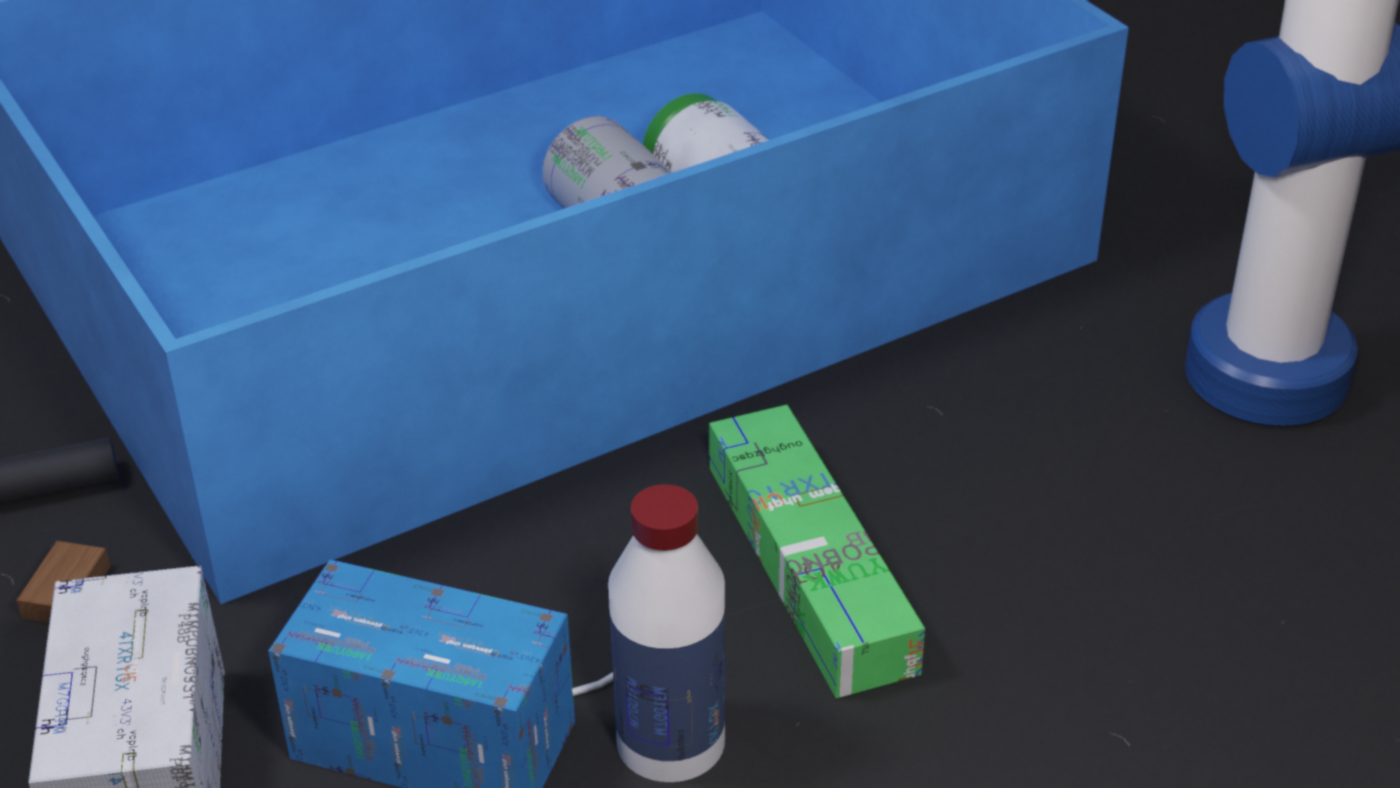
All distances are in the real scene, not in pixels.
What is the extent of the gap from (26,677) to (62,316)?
0.271 m

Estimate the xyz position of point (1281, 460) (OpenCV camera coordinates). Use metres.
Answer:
(0.334, 0.038, 1.187)

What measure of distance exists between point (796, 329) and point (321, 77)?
41.5 cm

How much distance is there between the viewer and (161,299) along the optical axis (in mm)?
1313

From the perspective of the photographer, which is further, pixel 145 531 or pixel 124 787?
pixel 145 531

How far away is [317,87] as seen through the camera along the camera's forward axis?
4.679ft

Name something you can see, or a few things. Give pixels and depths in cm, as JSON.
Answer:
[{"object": "box", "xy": [130, 685], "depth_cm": 95.4}]

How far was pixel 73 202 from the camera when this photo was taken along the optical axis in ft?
3.606

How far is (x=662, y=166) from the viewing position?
1318 millimetres

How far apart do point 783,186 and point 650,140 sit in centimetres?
23.1

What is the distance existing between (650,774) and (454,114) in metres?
0.634

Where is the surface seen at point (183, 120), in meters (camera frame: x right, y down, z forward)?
(-0.346, -0.183, 1.385)

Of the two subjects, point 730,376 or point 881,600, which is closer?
point 881,600

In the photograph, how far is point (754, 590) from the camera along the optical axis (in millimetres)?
1108

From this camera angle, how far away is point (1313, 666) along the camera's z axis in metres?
1.061

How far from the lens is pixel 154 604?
996 millimetres

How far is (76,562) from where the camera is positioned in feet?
3.636

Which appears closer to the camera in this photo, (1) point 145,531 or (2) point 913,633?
(2) point 913,633
